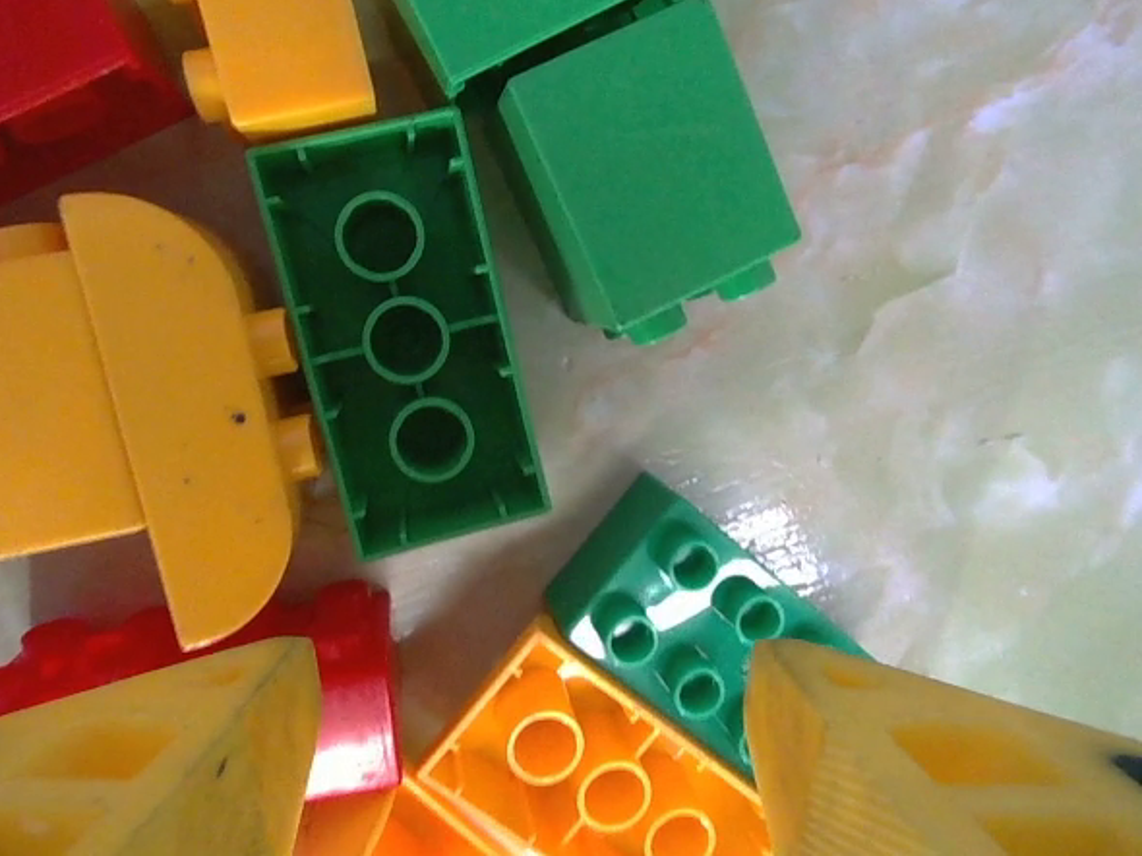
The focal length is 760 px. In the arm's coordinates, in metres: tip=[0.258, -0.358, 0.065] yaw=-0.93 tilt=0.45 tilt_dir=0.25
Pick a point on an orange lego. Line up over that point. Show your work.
Orange lego: pixel (554, 760)
Where the gripper would land: (484, 523)
Gap right in the image ≈ 0.010 m
Gap up in the image ≈ -0.037 m
Image right, in the arm's axes = (cos(yaw), sin(yaw)) = (cos(-0.93), sin(-0.93)) = (0.598, -0.802)
Image up, in the arm's axes = (-sin(yaw), cos(yaw)) = (0.802, 0.598)
Move = gap right × image right + gap up × image up = 0.010 × (0.598, -0.802) + (-0.037) × (0.802, 0.598) = (-0.024, -0.030) m
Target = tip + move = (0.258, -0.358) + (-0.024, -0.030) = (0.234, -0.388) m
Length of the move = √((-0.024)² + (-0.030)²) = 0.038 m
Lined up to begin with (within 0.02 m)? 0.038 ≥ 0.02, so no
